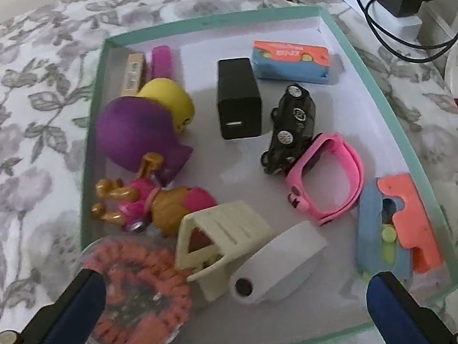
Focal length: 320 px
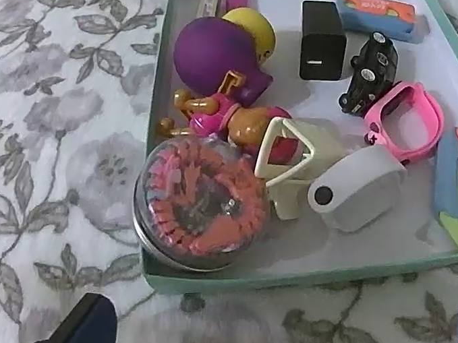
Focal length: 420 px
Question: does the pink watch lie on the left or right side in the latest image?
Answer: Right

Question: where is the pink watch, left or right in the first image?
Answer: Right

